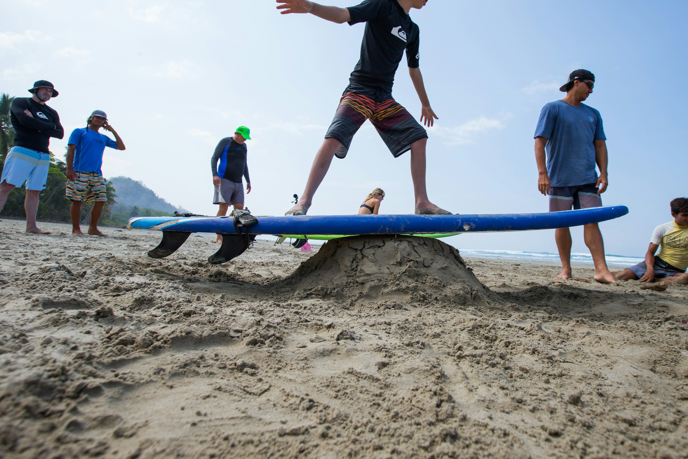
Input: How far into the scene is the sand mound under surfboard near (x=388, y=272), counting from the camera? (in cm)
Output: 214.2 cm.
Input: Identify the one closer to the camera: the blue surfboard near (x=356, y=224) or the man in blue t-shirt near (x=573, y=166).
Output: It looks like the blue surfboard is nearer.
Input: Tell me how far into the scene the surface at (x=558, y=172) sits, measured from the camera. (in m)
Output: Looks like 3.405 m.
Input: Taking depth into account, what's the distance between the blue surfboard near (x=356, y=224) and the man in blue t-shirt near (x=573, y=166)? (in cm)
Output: It's about 195.9 cm.
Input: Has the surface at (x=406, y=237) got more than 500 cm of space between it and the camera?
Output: no
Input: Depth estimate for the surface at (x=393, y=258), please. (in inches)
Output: It's about 87.4 in away.
